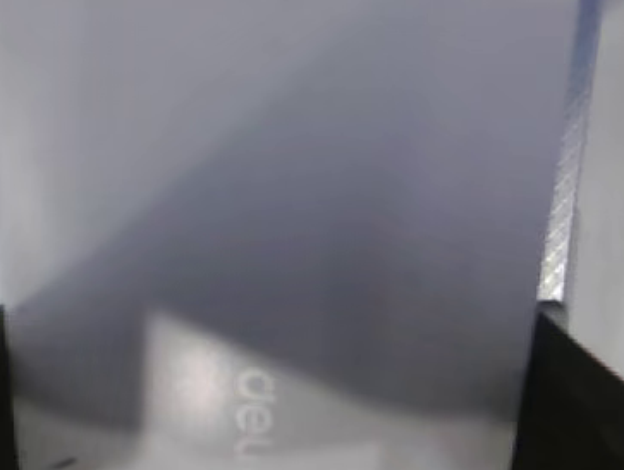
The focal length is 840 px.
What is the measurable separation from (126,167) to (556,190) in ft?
0.388

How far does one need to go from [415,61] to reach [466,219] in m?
0.018

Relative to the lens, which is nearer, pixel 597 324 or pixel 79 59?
pixel 79 59

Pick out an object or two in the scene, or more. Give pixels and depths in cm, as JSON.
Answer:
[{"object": "eraser", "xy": [279, 98], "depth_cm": 8.7}]

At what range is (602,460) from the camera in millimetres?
83

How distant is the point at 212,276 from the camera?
3.70 inches

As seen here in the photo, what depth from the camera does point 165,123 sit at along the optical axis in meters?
0.088

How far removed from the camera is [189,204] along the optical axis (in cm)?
9.1

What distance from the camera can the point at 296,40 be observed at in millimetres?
85

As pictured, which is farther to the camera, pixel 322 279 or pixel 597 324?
pixel 597 324

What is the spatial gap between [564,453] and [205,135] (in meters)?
0.050

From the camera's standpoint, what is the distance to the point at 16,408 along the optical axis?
0.336ft

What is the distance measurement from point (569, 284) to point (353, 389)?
106 mm

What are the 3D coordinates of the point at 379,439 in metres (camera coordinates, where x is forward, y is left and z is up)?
(0.102, -0.008, -0.024)

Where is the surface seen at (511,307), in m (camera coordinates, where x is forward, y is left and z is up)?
(0.098, -0.022, -0.008)

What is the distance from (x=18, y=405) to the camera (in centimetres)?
10.3

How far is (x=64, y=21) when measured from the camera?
0.275ft
